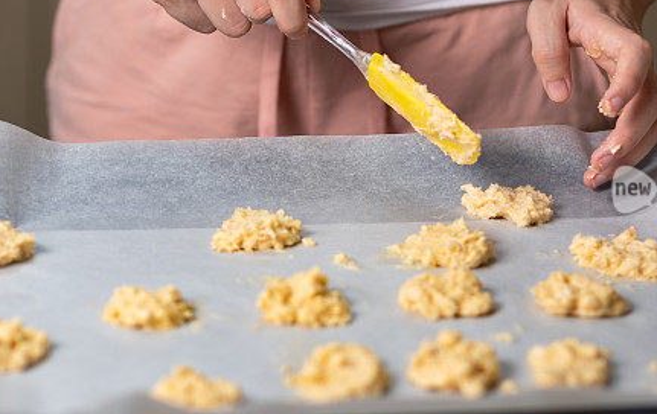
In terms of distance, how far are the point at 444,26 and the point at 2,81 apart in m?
1.59

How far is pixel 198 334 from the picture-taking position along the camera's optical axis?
36.8 inches

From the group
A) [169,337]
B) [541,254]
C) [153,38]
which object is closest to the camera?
[169,337]

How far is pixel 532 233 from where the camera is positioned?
115 centimetres

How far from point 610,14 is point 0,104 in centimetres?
181

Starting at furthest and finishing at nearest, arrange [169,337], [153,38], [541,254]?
1. [153,38]
2. [541,254]
3. [169,337]

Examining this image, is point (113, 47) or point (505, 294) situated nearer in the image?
point (505, 294)

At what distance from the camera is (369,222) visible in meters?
1.16

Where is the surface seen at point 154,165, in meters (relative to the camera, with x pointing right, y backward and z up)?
(-0.16, -1.19, 0.04)

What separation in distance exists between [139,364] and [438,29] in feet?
1.92

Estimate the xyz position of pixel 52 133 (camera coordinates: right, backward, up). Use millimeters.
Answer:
(-316, -1477, 85)

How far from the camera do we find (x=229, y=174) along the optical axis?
1.19 meters

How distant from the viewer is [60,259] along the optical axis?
106 cm

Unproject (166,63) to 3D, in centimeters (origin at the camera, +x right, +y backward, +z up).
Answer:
(-17, -135, 15)

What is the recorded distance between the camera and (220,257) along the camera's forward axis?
3.54 feet

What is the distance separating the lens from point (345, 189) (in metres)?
1.19

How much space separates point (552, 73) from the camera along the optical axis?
3.87 ft

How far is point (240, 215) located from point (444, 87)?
0.34 metres

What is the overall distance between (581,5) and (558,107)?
0.20 metres

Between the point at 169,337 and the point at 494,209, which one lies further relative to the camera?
the point at 494,209

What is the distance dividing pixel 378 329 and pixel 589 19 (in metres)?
0.40

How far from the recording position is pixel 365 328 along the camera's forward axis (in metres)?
0.95

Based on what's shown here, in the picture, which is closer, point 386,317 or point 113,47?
point 386,317
